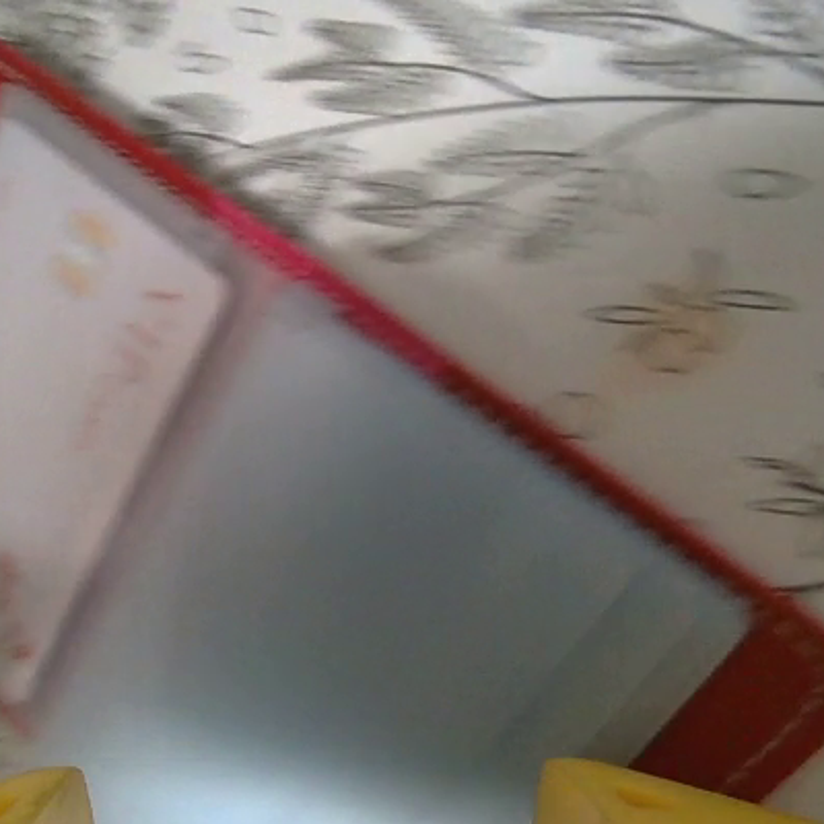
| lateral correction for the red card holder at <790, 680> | Right |
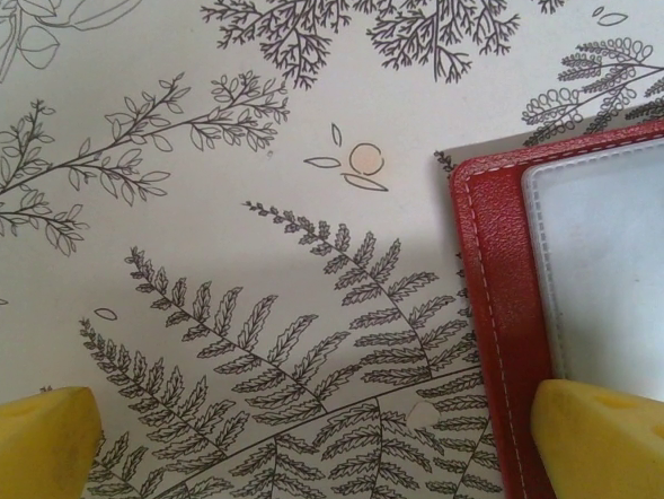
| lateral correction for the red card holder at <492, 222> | Right |
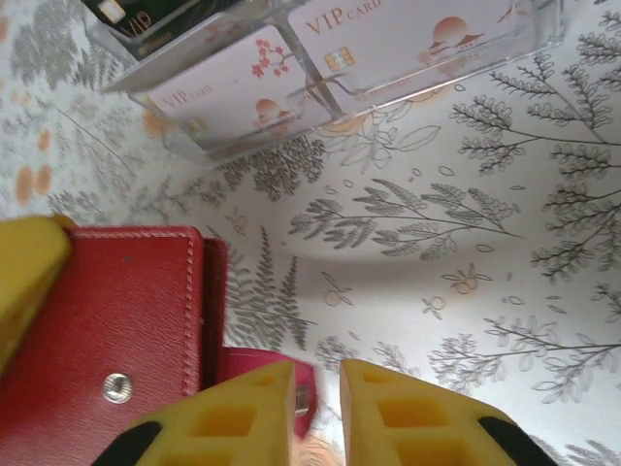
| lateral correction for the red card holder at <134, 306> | Left |
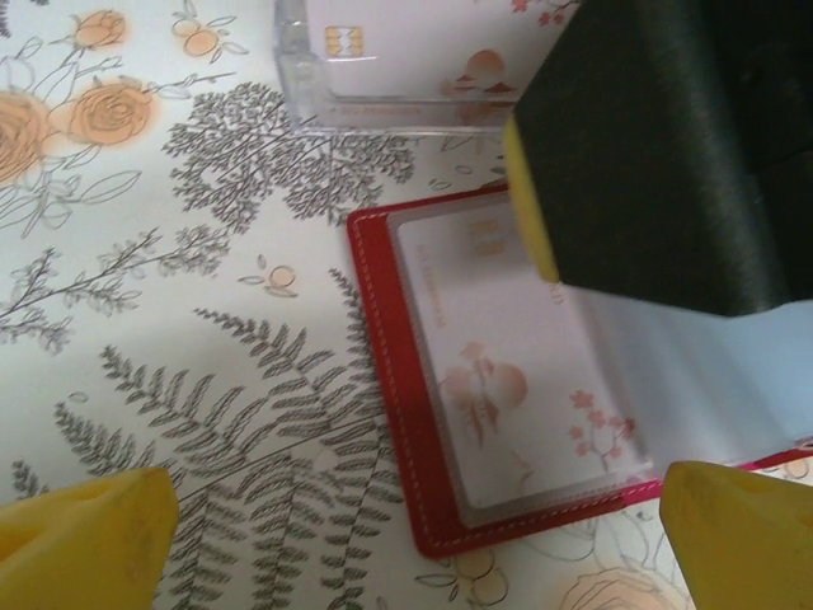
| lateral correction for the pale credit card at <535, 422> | Right |
